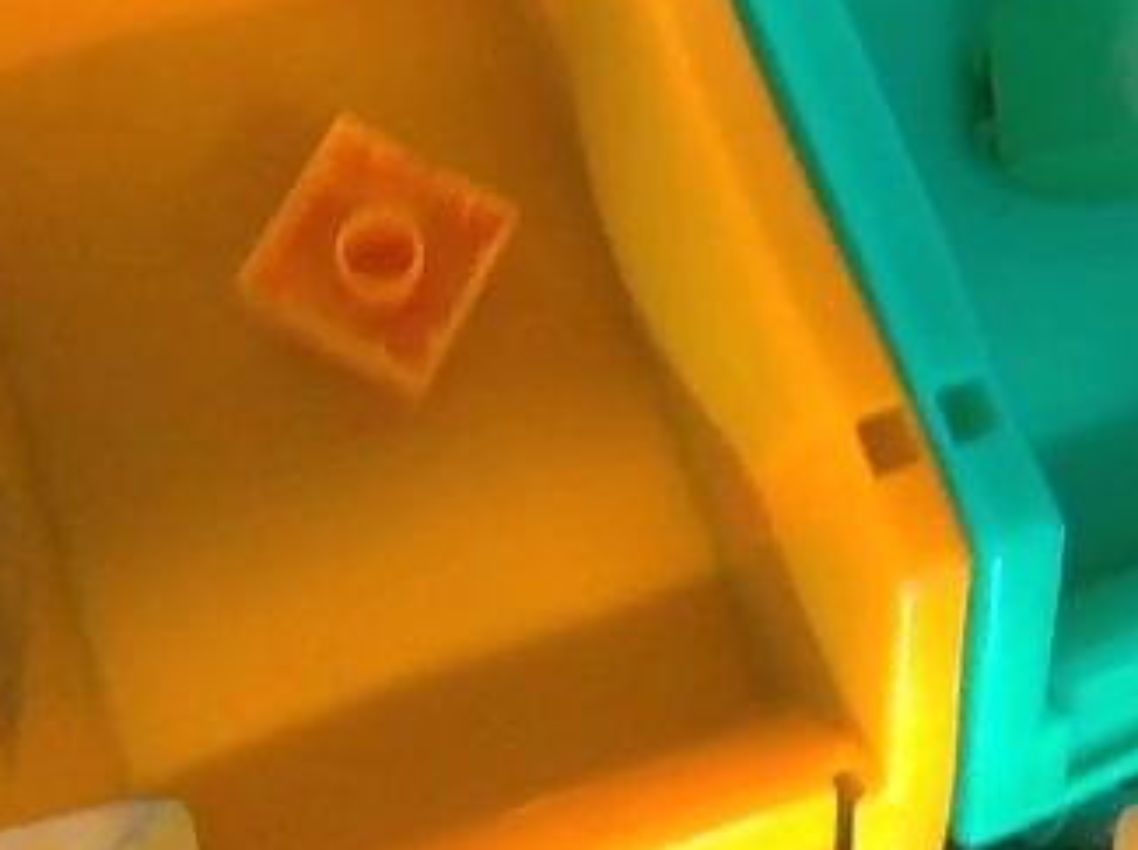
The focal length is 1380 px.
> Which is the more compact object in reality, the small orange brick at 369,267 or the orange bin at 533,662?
The small orange brick.
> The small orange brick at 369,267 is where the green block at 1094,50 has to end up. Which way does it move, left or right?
Left.
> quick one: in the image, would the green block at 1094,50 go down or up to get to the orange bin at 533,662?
Down.
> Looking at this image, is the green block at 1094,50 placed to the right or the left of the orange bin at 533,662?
Right.
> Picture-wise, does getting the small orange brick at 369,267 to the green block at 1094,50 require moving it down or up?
Up.
